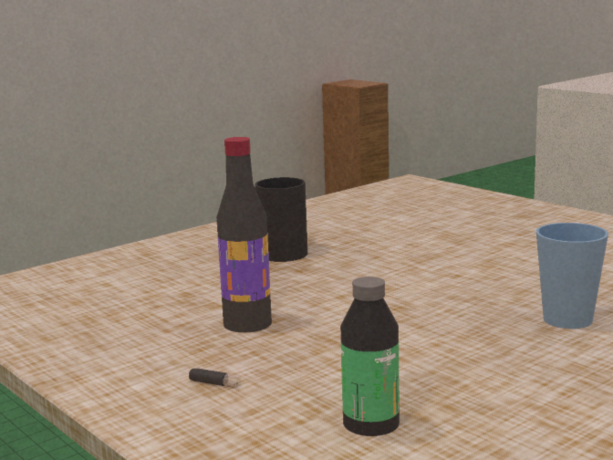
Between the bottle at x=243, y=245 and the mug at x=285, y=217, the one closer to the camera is the bottle.
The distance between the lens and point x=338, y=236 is one hundred fifty centimetres.
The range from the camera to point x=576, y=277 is one hundred nine centimetres.
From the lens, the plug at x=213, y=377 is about ninety-nine centimetres away.
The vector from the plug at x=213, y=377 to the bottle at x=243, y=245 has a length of eighteen centimetres.
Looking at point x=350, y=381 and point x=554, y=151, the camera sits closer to point x=350, y=381.
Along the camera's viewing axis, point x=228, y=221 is one hundred ten centimetres out.
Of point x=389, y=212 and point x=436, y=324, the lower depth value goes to point x=436, y=324.
